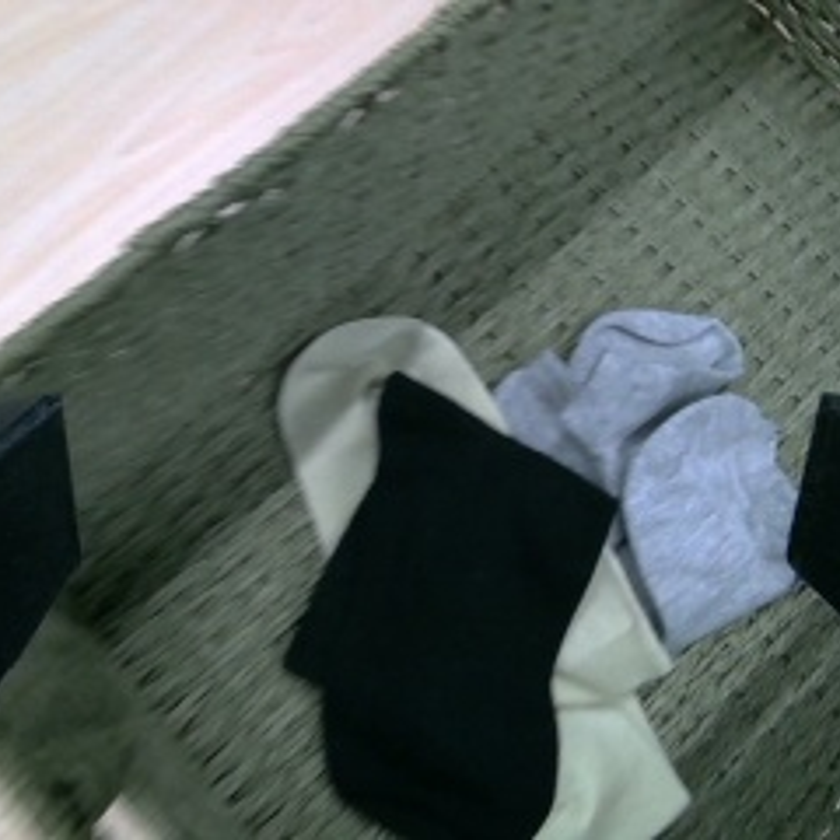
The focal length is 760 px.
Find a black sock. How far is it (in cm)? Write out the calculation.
Position in the image: (453, 582)
Edges: (323, 576), (554, 660)
Span in pixels = sqrt((554 - 323)^2 + (660 - 576)^2) = 246 px
Physical span: about 8.1 cm
Distance = focal length * physical span / span in pixels = 760 * 8.1 / 246 = 25.0 cm
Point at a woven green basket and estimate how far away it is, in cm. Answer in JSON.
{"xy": [820, 169], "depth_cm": 32.0}
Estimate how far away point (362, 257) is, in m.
0.279
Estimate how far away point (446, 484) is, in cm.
25.6
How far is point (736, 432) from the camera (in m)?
0.264
